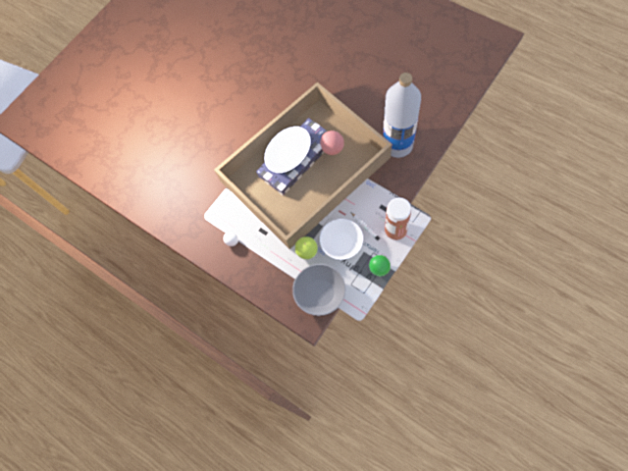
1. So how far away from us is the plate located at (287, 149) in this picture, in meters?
1.58 m
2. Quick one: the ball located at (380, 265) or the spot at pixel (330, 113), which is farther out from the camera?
The spot at pixel (330, 113)
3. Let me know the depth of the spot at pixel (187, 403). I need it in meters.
2.25 m
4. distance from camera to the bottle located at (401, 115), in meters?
1.41 m
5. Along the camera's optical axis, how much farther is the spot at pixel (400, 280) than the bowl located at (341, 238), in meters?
0.84 m
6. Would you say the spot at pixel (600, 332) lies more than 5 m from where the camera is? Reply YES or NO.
NO
